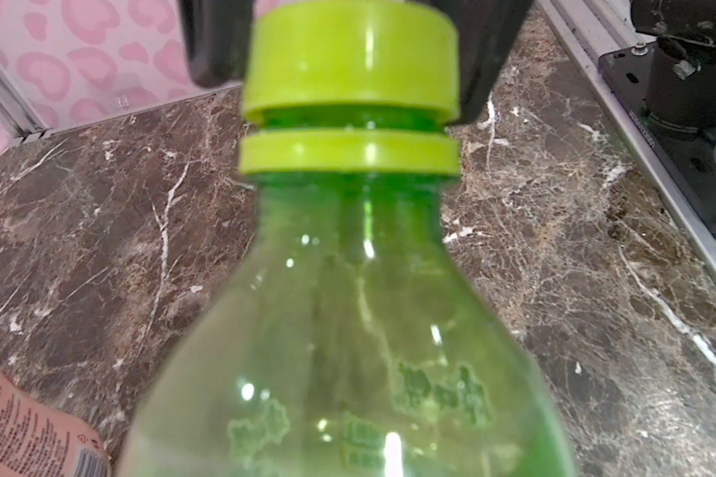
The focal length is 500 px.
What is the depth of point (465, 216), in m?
0.396
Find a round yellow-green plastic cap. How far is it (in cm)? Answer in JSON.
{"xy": [333, 50], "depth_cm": 5.7}
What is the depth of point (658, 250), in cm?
33.4
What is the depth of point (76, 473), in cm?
29.0
